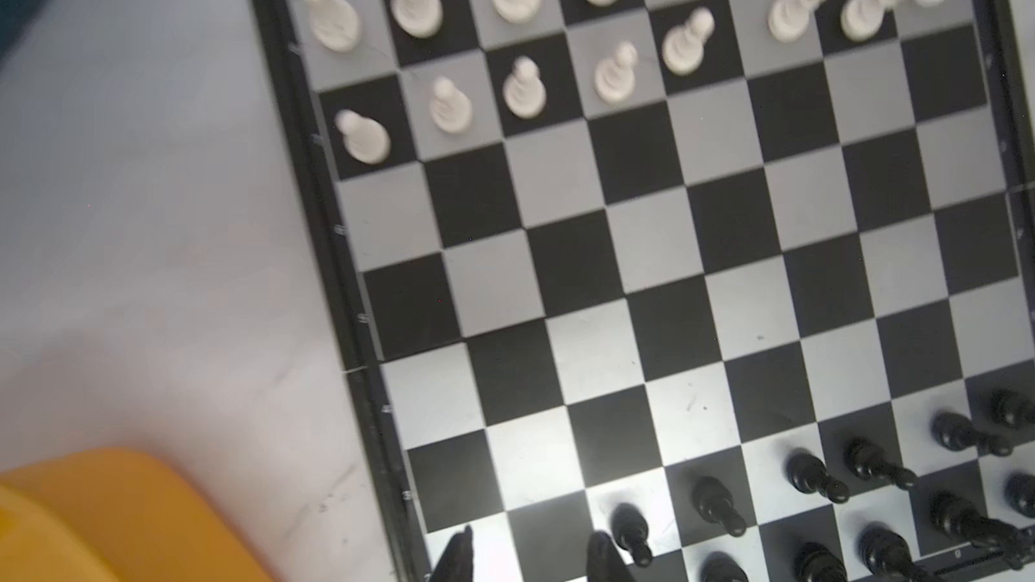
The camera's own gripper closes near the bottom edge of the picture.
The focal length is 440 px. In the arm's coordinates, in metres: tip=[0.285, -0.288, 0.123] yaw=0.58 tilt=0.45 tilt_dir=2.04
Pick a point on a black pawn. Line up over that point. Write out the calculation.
Black pawn: pixel (629, 530)
Where the gripper would land: (516, 436)
Error right in the image ~ 0.047 m
Error up in the image ~ -0.037 m
Image right, in the arm's axes = (cos(yaw), sin(yaw)) = (cos(0.58), sin(0.58)) = (0.836, 0.548)
Image up, in the arm's axes = (-sin(yaw), cos(yaw)) = (-0.548, 0.836)
Move = error right * image right + error up * image up = 0.047 * (0.836, 0.548) + (-0.037) * (-0.548, 0.836) = (0.060, -0.005) m
New position = tip + move = (0.285, -0.288) + (0.060, -0.005) = (0.345, -0.293) m
Distance to move = sqrt(0.060**2 + (-0.005)**2) = 0.060 m
Lined up already (within 0.02 m)? 0.060 >= 0.02, so no
